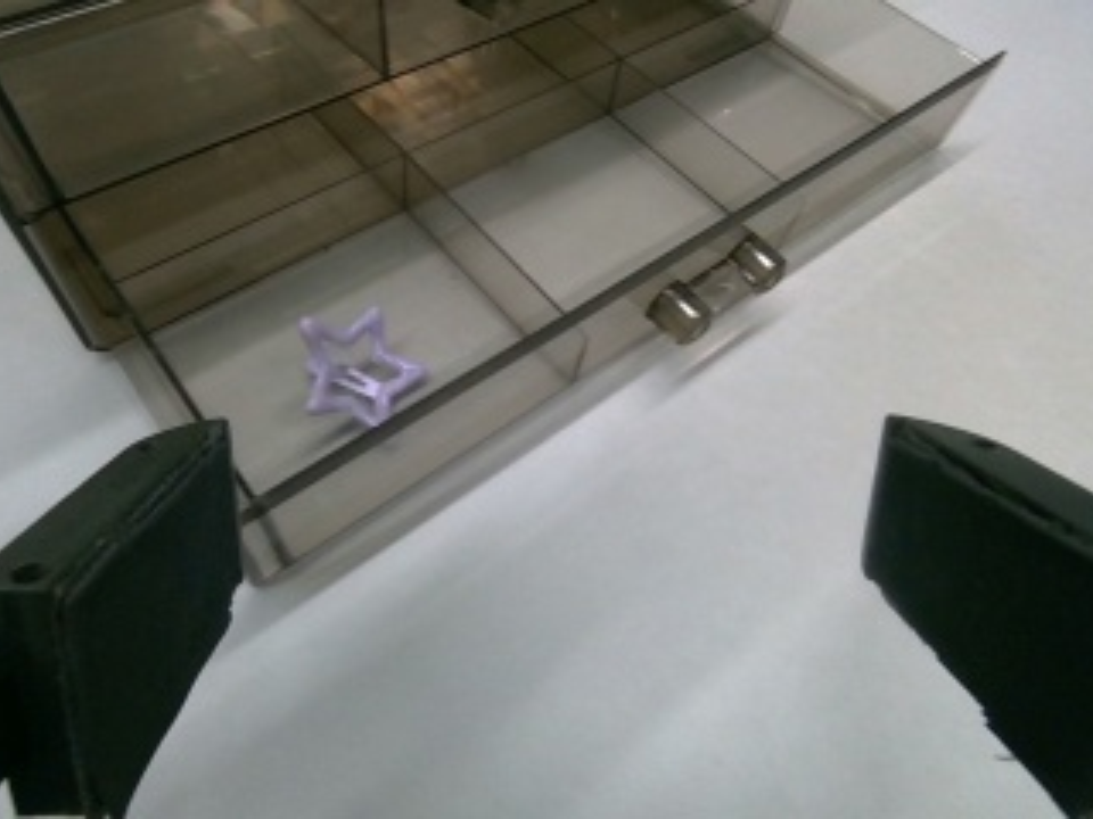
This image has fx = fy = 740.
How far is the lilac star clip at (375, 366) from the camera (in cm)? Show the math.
Actual span ≈ 2.4 cm
Endpoints: (312, 371), (418, 363)
Span in the image = √((418 - 312)² + (371 - 363)²) = 106 px
Depth = focal length × actual span / span in the image = 740 × 2.4 / 106 = 16.8 cm
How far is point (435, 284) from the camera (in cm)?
18.3
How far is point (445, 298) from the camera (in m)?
0.181
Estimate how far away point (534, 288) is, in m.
0.183
